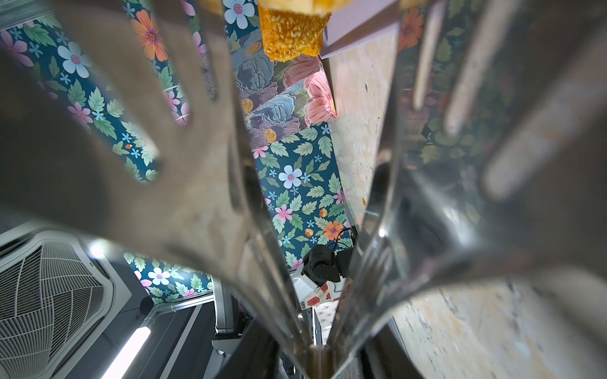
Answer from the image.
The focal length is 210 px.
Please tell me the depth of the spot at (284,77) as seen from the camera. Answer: 330 millimetres.
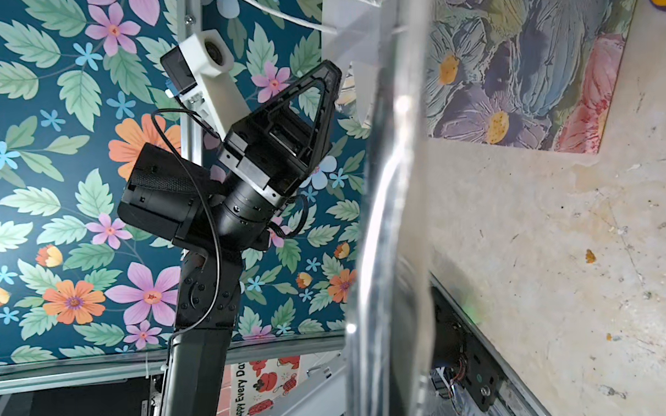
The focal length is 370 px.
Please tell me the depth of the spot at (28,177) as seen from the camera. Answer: 607 millimetres.
